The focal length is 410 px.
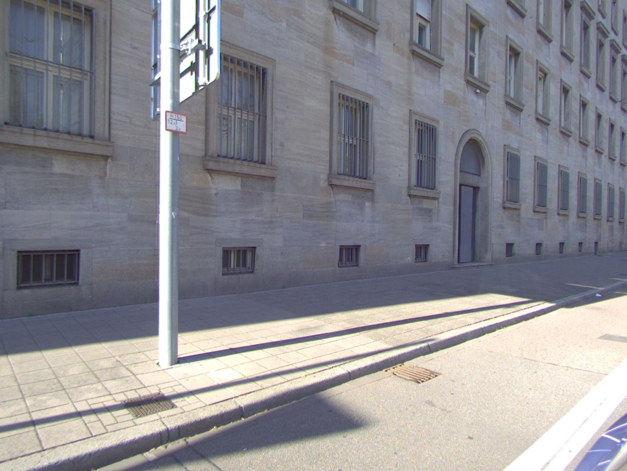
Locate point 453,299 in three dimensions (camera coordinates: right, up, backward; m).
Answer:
(2.82, -1.24, -8.48)

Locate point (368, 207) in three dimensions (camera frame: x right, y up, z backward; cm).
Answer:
(143, 72, -1085)

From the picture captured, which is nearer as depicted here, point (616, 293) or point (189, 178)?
point (189, 178)

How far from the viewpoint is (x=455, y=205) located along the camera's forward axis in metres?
14.1

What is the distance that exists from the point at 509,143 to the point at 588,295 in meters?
8.20

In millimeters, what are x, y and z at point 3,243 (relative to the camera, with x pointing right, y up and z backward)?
(-4285, -100, -5381)

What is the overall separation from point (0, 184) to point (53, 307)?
1.80m

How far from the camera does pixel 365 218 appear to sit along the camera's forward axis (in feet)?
35.4

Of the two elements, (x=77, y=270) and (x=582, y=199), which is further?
(x=582, y=199)

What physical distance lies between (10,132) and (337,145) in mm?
6625

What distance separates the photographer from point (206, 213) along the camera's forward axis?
24.8 feet

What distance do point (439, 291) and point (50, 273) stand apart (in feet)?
25.1

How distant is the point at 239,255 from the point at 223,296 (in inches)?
42.9

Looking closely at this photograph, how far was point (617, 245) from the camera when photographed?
29.7 meters

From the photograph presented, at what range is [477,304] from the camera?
26.2ft

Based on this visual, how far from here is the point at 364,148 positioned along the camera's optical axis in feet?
35.5

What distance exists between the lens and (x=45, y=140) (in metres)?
5.62

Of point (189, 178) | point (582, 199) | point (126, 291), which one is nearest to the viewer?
point (126, 291)

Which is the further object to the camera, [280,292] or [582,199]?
[582,199]

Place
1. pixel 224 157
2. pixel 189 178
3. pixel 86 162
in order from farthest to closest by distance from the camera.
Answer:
pixel 224 157 → pixel 189 178 → pixel 86 162

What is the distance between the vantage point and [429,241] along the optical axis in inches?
511

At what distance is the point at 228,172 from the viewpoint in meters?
7.82

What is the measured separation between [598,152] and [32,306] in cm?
3009
